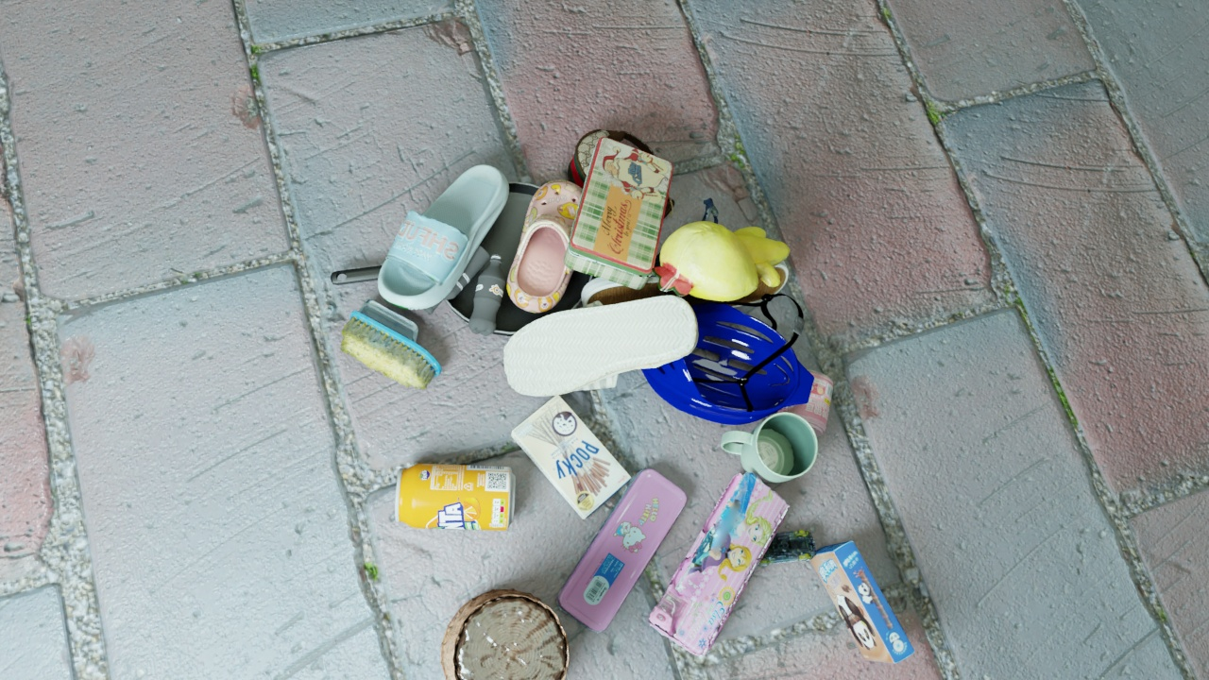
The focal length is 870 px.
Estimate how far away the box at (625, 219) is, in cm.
114.6
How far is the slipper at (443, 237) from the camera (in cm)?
113.2
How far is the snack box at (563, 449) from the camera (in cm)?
113.9
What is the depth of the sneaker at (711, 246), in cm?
121.0
